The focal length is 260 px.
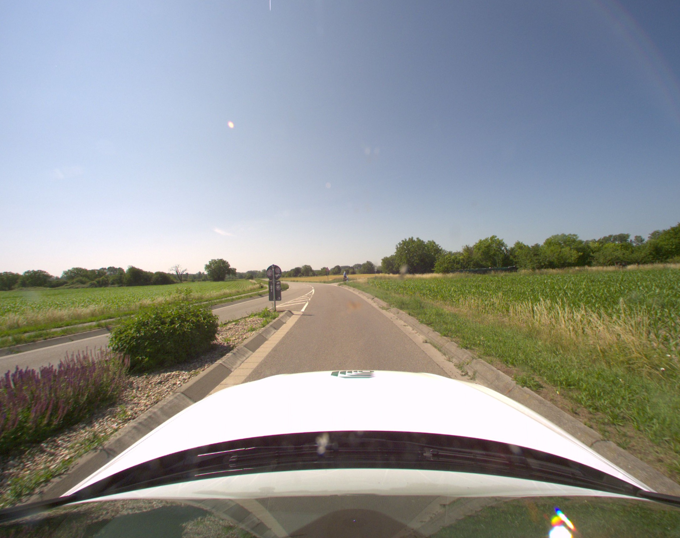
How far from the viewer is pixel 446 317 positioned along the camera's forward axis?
23.8ft

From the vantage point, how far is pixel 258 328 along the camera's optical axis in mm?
7091

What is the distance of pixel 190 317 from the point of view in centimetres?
487

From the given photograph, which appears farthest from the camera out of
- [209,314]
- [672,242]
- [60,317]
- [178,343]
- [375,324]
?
[672,242]

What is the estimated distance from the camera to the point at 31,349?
6.83 m

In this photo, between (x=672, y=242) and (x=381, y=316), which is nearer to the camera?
(x=381, y=316)

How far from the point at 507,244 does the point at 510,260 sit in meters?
5.36

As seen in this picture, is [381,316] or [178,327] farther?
[381,316]

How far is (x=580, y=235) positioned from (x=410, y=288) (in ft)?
202

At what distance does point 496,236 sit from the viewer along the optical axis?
214ft

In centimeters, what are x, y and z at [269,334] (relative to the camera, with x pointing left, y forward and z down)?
(172, 653, 159)

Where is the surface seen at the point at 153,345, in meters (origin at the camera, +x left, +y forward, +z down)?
(2.97, 4.32, 1.21)

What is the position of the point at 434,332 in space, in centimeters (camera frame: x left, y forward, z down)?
(-215, 587, 142)

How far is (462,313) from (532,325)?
2.95 metres

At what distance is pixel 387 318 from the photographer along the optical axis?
8449 mm

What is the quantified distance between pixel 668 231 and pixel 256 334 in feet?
285

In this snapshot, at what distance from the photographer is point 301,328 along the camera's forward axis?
23.8 feet

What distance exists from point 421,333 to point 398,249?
68.1 m

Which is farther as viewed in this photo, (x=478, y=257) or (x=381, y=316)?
(x=478, y=257)

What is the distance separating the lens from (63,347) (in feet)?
23.0

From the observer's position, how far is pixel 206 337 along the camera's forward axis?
500cm

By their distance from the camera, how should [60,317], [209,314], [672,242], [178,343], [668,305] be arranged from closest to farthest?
[178,343], [209,314], [668,305], [60,317], [672,242]

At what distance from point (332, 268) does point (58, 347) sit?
4304 centimetres
